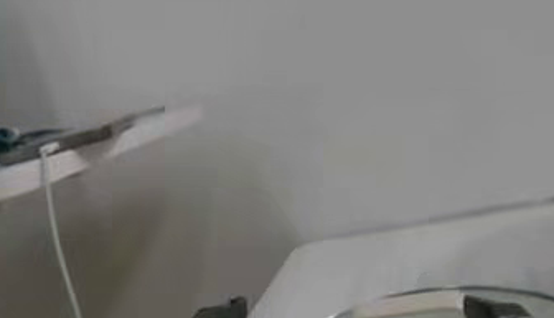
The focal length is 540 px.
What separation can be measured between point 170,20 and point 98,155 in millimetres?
350

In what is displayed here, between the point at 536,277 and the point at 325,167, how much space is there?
30.9 cm

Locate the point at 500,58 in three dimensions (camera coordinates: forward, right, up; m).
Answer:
(0.605, 0.257, 0.116)

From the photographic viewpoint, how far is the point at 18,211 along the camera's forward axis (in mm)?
879

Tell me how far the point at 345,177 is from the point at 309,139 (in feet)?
0.22

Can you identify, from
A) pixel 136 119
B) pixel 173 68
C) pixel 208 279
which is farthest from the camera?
pixel 208 279

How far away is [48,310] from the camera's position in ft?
2.98

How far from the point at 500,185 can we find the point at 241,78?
0.35 meters

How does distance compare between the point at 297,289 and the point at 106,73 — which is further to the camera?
the point at 106,73

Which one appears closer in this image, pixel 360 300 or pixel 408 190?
pixel 360 300

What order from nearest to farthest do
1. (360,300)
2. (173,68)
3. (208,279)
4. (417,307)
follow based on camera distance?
1. (417,307)
2. (360,300)
3. (173,68)
4. (208,279)

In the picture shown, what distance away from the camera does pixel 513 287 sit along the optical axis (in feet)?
1.49

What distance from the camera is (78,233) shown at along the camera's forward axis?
33.06 inches

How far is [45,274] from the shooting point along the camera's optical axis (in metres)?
0.89

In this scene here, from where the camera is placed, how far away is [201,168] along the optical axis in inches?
29.67

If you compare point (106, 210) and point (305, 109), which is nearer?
point (305, 109)

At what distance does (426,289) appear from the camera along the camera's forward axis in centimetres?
49.7

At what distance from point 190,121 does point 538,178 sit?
413mm

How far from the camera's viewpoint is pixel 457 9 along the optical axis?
607 millimetres

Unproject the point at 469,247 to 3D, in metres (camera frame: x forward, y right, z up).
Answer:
(0.561, 0.206, -0.095)

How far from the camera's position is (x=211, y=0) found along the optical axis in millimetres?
694

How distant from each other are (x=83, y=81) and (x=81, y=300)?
344 millimetres

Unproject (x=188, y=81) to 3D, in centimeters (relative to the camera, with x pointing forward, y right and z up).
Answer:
(72.9, -11.4, 10.1)
